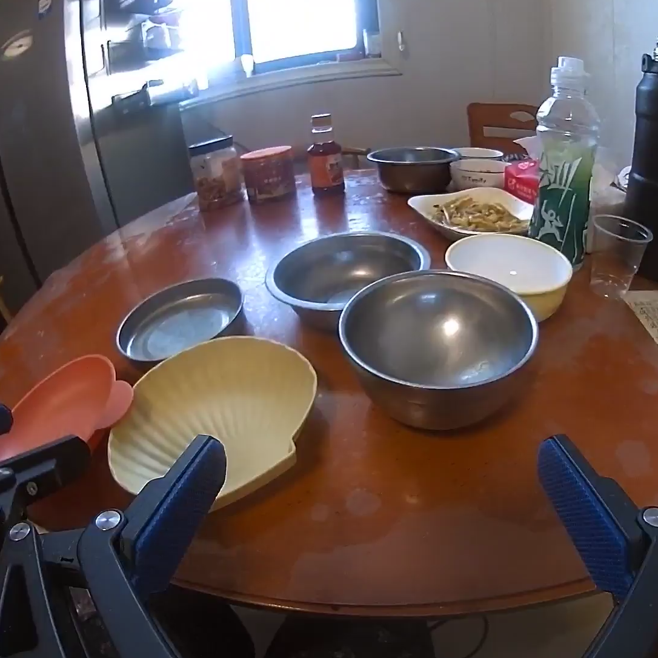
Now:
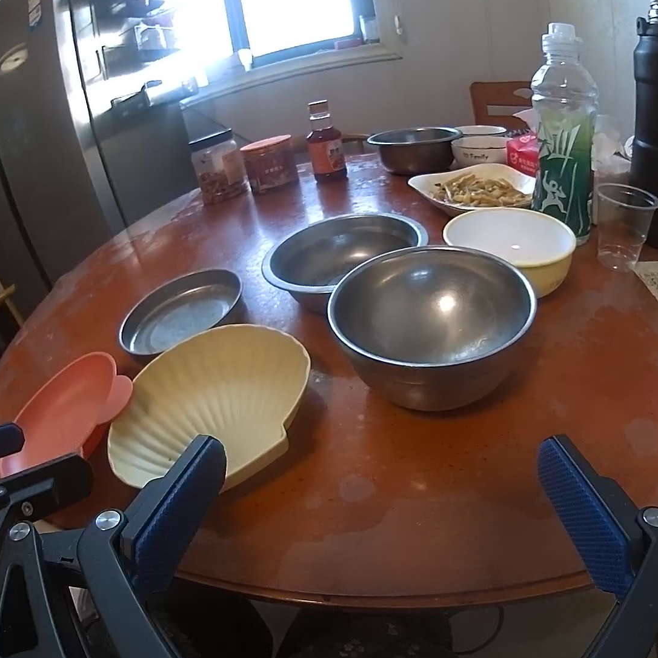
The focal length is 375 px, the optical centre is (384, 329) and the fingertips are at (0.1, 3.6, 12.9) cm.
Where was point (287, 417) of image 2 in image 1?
[295, 432]
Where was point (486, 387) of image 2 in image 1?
[488, 409]
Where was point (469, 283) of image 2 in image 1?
[474, 309]
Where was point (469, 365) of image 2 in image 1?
[474, 389]
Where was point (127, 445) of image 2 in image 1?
[128, 452]
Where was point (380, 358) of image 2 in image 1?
[388, 378]
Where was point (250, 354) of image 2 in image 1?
[255, 367]
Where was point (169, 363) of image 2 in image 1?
[171, 372]
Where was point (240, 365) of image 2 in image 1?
[245, 377]
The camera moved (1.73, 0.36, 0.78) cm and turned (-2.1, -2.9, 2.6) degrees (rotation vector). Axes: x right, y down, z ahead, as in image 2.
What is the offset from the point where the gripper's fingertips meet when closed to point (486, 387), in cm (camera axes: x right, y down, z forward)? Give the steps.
In image 1: (488, 409)
Lens distortion: too large to triangulate
Estimated depth ≈ 19.1 cm
Right of the camera = (x - centre x) * depth / focal length = (486 - 384) * 19.1 / 375 = 5.2 cm
Down from the camera = (y - centre y) * depth / focal length = (387 - 329) * 19.1 / 375 = 3.0 cm
Offset = (right, down, depth) - fingertips = (5.2, 3.0, 19.1) - (0.1, 3.6, 12.9) = (5.1, -0.6, 6.2) cm
Is that point where the fingertips would close? no
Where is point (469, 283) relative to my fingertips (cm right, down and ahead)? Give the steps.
In image 1: (474, 309)
Lens distortion: small
Corrected for the turn = (474, 309) rotated by (2.1, 2.9, -2.6) degrees = (493, 290)
Disparity in x = 493 - 469 = 24 px
Pixels from centre = 493 - 384 = 109 px
Depth = (focal length * move right - pixels from centre * move ahead) / disparity = (375 * 1.73 - 109 * 0.78) / 24 = (648.75 - 85.02) / 24 = 563.73 / 24 = 23.5 cm
Right of the camera = (x - centre x) * depth / focal length = (469 - 384) * 23.5 / 375 = 5.3 cm
Down from the camera = (y - centre y) * depth / focal length = (283 - 329) * 23.5 / 375 = -2.9 cm
Offset = (right, down, depth) - fingertips = (5.3, -2.9, 23.5) - (0.1, 3.6, 12.9) = (5.2, -6.5, 10.6) cm
Is that point where the fingertips would close? no
